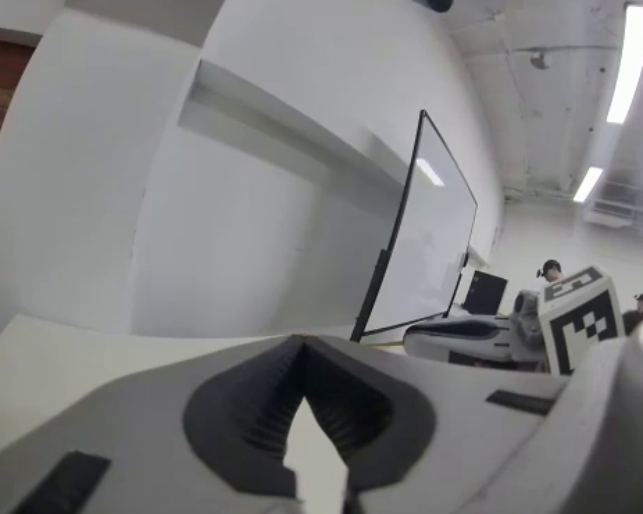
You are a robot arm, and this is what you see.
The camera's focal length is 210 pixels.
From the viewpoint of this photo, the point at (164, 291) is 59.2 cm away.
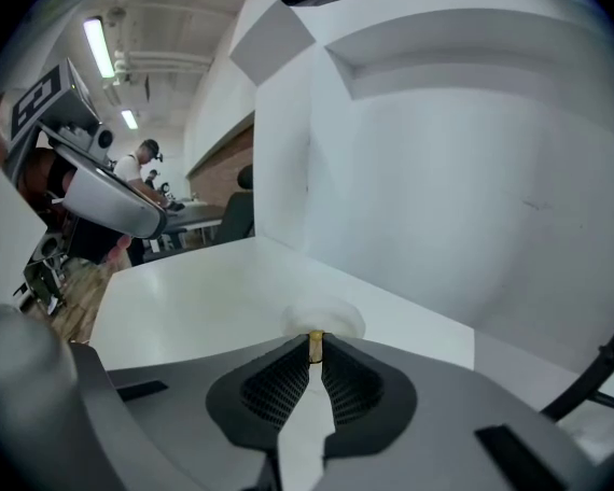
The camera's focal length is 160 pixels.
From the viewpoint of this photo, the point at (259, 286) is 38.3 cm away.
